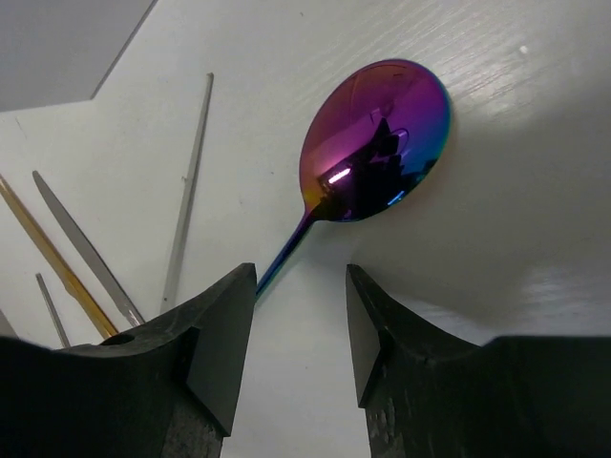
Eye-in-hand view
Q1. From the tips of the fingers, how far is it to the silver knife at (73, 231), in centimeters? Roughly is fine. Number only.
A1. 21

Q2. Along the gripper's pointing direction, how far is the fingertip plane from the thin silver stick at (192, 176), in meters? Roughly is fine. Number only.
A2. 0.05

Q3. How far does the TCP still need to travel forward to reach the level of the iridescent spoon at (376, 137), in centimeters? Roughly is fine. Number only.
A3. 1

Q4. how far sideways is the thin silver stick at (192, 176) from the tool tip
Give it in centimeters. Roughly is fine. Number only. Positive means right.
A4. -5

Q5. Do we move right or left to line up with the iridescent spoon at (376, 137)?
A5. right

